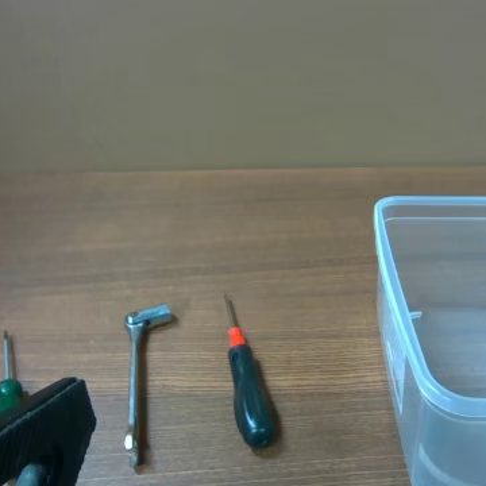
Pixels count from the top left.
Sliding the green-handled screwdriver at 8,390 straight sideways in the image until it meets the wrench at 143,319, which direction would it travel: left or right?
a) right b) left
a
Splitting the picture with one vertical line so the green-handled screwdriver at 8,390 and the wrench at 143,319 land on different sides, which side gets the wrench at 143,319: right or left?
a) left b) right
b
